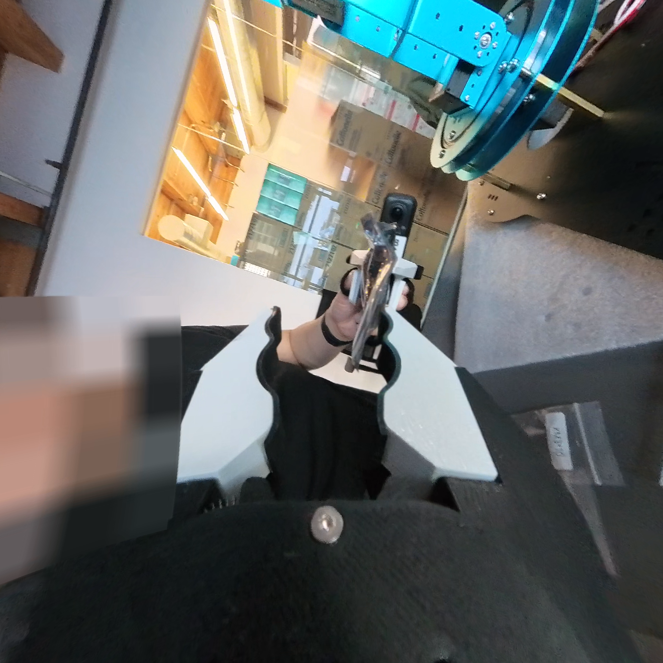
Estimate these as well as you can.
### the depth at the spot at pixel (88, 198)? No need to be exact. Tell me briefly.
The z-distance from the camera to the spot at pixel (88, 198) is 2.0 metres.

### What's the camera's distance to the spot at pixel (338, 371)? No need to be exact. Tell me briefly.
The spot at pixel (338, 371) is at a depth of 2.3 metres.

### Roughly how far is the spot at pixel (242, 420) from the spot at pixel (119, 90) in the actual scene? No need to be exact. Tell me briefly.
Between the spot at pixel (242, 420) and the spot at pixel (119, 90), the distance is 2.9 metres.

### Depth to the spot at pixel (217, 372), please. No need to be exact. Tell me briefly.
The spot at pixel (217, 372) lies at roughly 0.1 metres from the camera.

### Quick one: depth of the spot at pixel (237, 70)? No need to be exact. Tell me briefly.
Along the camera's viewing axis, the spot at pixel (237, 70) is 3.6 metres out.

